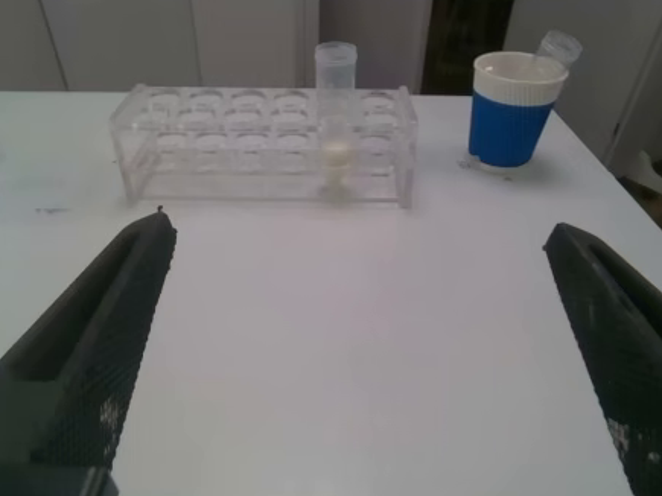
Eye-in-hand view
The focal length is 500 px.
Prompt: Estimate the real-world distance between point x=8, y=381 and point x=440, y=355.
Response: ~25.4 centimetres

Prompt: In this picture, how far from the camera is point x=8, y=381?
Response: ~7.4 centimetres

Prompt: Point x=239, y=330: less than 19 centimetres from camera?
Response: No

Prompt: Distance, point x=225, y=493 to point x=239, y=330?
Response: ~10.1 centimetres

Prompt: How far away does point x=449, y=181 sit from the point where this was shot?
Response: ~45.0 centimetres

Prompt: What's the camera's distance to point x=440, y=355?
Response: ~29.6 centimetres

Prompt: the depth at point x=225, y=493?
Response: ~22.9 centimetres

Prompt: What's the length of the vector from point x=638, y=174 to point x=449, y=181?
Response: ~159.3 centimetres

